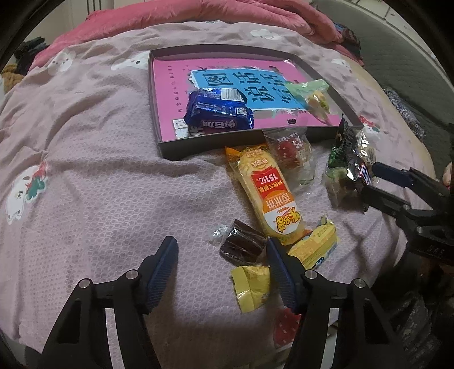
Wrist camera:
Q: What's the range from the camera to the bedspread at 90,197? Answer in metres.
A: Approx. 0.115m.
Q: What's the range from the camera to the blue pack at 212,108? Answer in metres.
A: Approx. 0.154m.
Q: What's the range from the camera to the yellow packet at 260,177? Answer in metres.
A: Approx. 0.138m.
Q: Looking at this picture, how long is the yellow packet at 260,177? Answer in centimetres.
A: Approx. 8.8cm.
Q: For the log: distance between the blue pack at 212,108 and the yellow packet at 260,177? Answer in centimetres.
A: Approx. 8.2cm.
